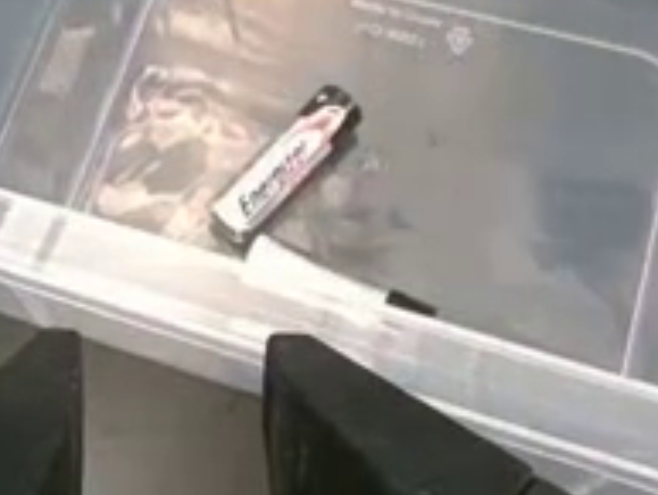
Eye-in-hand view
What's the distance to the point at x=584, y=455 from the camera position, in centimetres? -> about 16.5cm
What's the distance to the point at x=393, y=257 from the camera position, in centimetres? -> about 33.0cm
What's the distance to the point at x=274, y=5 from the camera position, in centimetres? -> about 35.8cm
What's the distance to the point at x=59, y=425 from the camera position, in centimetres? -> about 8.3cm
